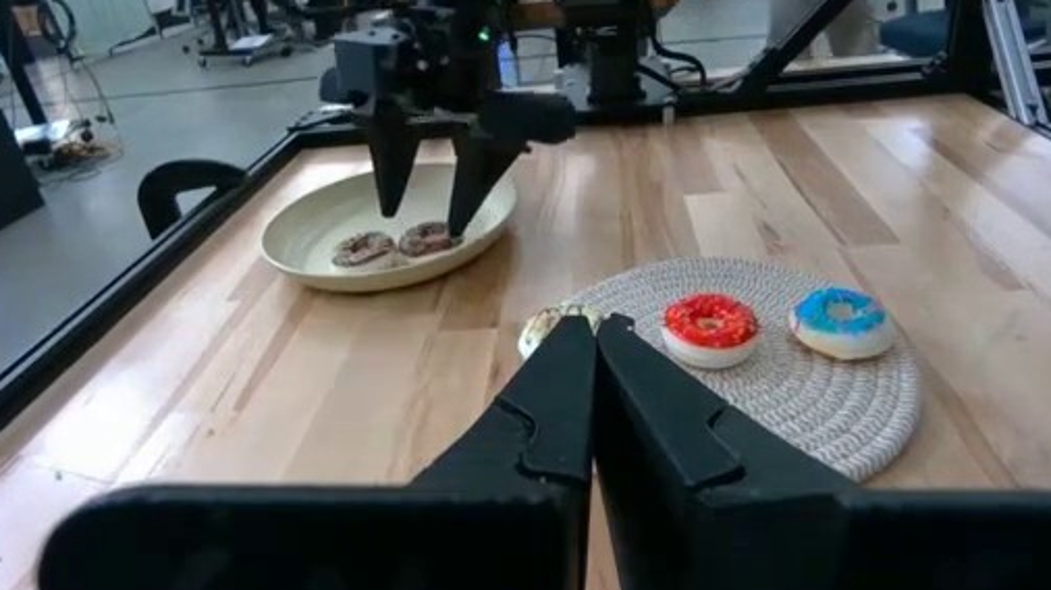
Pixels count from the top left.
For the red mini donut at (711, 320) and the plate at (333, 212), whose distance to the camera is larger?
The plate.
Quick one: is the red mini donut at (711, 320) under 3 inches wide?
Yep.
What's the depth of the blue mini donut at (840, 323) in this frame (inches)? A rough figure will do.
Approx. 14 inches.
